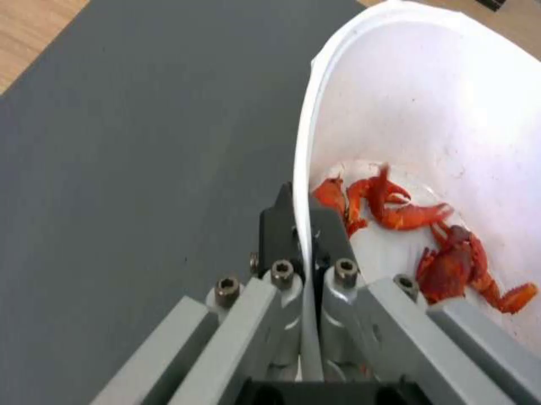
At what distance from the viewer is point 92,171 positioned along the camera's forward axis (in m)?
0.181

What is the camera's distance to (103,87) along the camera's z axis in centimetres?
20.5

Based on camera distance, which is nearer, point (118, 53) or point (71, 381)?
point (71, 381)

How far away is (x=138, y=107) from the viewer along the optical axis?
0.207 meters

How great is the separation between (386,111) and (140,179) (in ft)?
0.612

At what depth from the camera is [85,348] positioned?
147mm

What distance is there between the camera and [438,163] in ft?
0.743

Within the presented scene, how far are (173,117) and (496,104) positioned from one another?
0.240 metres

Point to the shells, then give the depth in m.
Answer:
[411,217], 0.215 m

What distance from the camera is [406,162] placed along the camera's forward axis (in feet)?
0.761

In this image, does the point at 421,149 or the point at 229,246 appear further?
the point at 421,149

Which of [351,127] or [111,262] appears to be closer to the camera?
[111,262]

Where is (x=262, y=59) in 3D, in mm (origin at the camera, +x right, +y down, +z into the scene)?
(-7, -102, 259)

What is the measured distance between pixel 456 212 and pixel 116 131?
271 millimetres

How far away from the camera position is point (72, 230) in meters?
0.165

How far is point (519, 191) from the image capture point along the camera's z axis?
0.657 ft

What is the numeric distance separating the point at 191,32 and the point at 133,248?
160 mm

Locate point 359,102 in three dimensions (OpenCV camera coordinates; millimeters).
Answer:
(65, -56, 200)
